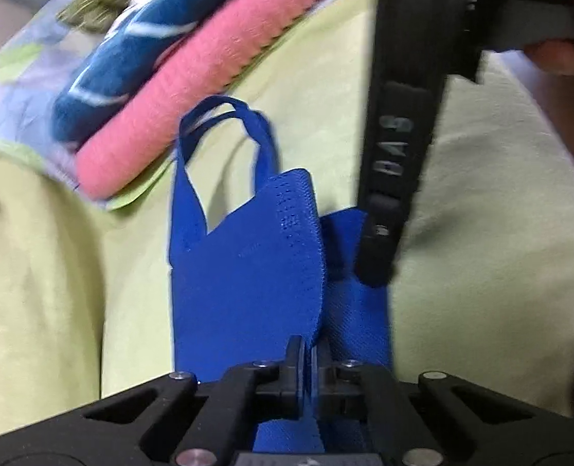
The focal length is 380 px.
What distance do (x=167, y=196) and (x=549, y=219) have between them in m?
0.441

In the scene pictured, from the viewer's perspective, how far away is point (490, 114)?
0.169 m

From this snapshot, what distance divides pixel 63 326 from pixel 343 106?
44.5cm

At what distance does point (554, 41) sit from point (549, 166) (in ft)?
0.219

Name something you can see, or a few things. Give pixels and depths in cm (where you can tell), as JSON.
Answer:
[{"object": "blue fabric shopping bag", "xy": [248, 276]}, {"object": "pale green sheet", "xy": [2, 281], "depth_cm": 41.3}, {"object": "folded blue patterned cloth", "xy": [155, 25], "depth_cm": 39.5}, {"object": "pink knitted cloth", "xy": [207, 75], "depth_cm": 43.2}]

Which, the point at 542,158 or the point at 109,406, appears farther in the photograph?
the point at 542,158

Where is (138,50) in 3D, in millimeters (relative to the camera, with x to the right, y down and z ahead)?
(-188, -230, 421)

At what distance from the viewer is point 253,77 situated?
417 mm

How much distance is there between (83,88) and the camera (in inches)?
18.67

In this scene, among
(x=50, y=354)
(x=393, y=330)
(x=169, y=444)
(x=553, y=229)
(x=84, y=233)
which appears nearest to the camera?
(x=169, y=444)

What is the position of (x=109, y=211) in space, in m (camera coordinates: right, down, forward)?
(-0.294, -0.039, 0.594)

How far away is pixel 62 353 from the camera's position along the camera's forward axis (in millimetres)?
429

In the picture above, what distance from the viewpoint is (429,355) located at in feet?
0.470

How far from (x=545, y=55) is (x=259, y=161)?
0.725 ft

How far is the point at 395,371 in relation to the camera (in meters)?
0.152

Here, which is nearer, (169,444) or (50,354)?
(169,444)

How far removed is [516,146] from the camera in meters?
0.153

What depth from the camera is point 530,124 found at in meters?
0.155
